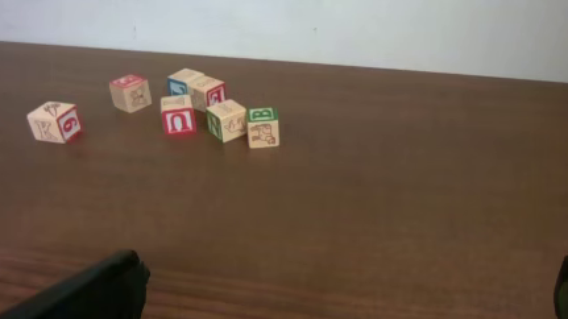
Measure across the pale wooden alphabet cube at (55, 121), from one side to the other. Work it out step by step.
Actual span: about 4.0 cm
Edge pixels: (55, 102), (55, 141)
Span in the image = 141 - 102 = 39 px
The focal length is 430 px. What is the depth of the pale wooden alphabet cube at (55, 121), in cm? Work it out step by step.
Distance from the camera = focal length * actual span / span in the image = 430 * 4.0 / 39 = 44.1 cm
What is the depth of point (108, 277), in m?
0.082
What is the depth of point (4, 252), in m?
0.303
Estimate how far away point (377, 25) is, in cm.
59.8
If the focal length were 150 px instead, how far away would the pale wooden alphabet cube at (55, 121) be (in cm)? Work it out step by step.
Distance from the camera = focal length * actual span / span in the image = 150 * 4.0 / 39 = 15.4 cm
